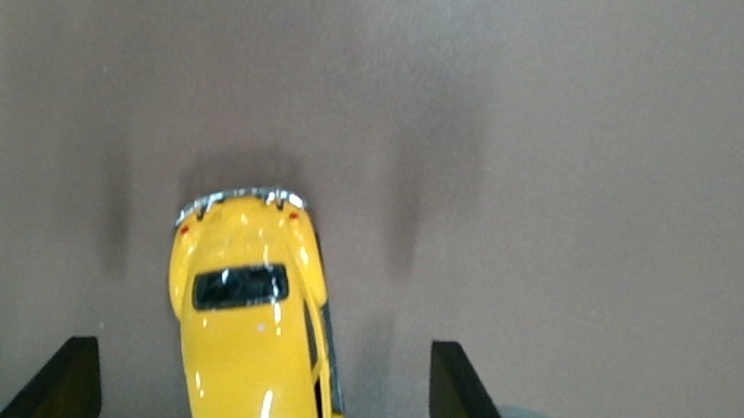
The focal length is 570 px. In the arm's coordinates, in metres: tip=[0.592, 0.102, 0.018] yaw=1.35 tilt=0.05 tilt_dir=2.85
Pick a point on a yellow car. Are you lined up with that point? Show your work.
Yellow car: pixel (247, 284)
Where the gripper would land: (270, 354)
Offset right in the picture ~ -0.005 m
Offset up in the picture ~ 0.024 m
Picture right, in the arm's axes = (cos(yaw), sin(yaw)) = (cos(1.35), sin(1.35)) = (0.219, 0.976)
Picture up, in the arm's axes = (-sin(yaw), cos(yaw)) = (-0.976, 0.219)
Move = offset right * picture right + offset up * picture up = -0.005 * (0.219, 0.976) + 0.024 * (-0.976, 0.219) = (-0.025, 0.000) m
Goal = tip + move = (0.592, 0.102) + (-0.025, 0.000) = (0.567, 0.102) m
Distance to move = sqrt((-0.025)**2 + 0.000**2) = 0.025 m
Lined up (within 0.02 m)? 0.025 >= 0.02, so no
